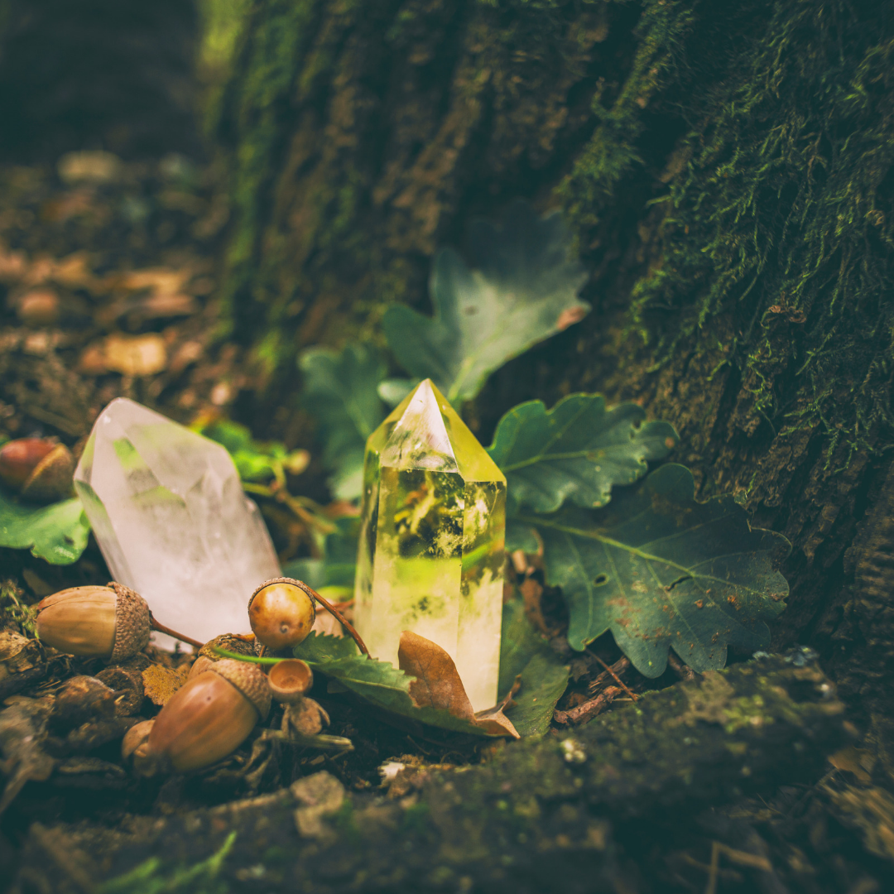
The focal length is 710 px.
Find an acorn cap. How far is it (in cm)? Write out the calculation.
Pixel: (130, 623)
Edges: (129, 588), (129, 657)
Size in pixels = 657 - 588 = 69 px
Real size: about 1.3 cm
Distance = focal length * real size / size in pixels = 710 * 1.3 / 69 = 13.4 cm
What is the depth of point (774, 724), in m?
0.114
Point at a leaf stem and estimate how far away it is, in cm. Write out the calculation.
Pixel: (332, 612)
Edges: (284, 578), (368, 649)
Size in pixels = sqrt((368 - 284)^2 + (649 - 578)^2) = 110 px
Real size: about 2.1 cm
Distance = focal length * real size / size in pixels = 710 * 2.1 / 110 = 13.6 cm
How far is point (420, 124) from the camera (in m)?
0.199
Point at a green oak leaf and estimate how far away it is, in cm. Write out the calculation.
Pixel: (664, 572)
Edges: (520, 518), (782, 599)
Size in pixels = sqrt((782 - 520)^2 + (599 - 518)^2) = 274 px
Real size: about 5.6 cm
Distance = focal length * real size / size in pixels = 710 * 5.6 / 274 = 14.5 cm
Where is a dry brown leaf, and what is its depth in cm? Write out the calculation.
Pixel: (444, 684)
Edges: (400, 646), (518, 737)
Size in pixels = sqrt((518 - 400)^2 + (737 - 646)^2) = 149 px
Real size: about 2.7 cm
Distance = focal length * real size / size in pixels = 710 * 2.7 / 149 = 12.9 cm
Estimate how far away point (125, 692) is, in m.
0.130
